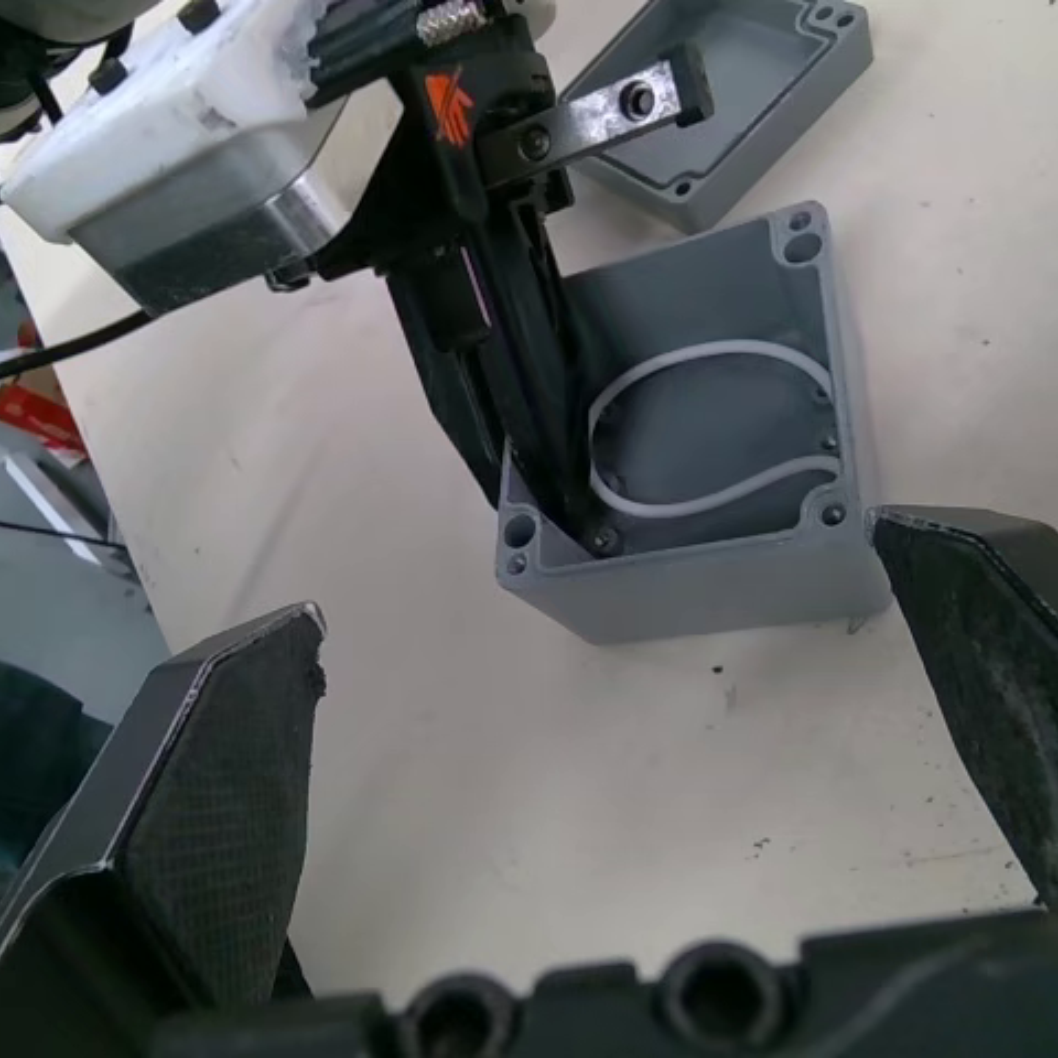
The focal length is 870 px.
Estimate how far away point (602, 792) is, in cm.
18.9
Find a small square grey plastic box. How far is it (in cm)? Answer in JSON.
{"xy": [781, 556], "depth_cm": 15.3}
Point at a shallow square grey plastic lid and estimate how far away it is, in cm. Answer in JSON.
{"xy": [781, 56], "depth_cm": 25.2}
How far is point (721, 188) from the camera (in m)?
0.240
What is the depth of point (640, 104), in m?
0.151
